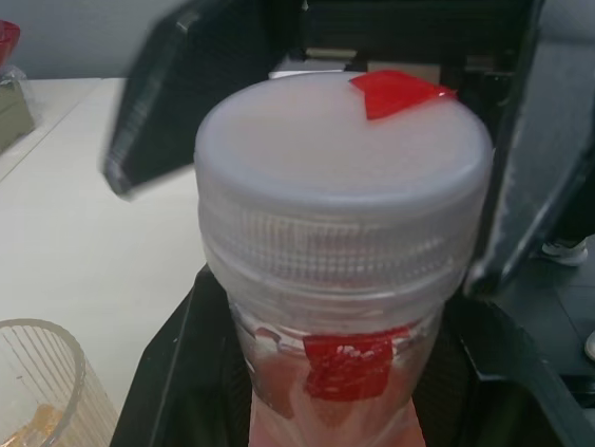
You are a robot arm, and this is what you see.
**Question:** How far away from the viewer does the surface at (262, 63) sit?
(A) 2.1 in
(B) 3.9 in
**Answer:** B

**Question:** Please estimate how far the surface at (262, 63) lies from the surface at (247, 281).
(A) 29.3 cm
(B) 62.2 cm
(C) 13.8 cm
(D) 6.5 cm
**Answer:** D

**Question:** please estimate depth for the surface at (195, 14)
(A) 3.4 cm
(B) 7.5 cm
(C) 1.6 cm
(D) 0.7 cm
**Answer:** B

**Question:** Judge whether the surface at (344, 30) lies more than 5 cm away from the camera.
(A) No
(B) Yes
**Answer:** B

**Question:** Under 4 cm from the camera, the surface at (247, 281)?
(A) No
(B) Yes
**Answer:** A

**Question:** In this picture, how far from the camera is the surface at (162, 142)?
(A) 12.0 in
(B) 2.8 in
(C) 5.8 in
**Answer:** B

